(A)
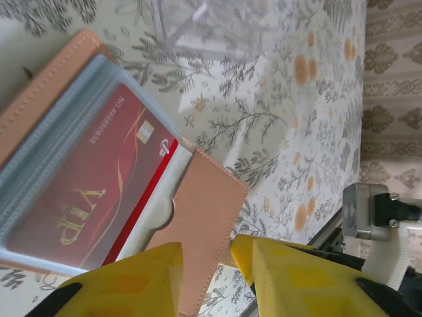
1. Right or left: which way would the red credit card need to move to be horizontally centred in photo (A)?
right
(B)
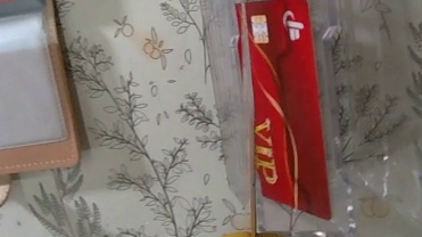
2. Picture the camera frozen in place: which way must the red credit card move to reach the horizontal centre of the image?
left
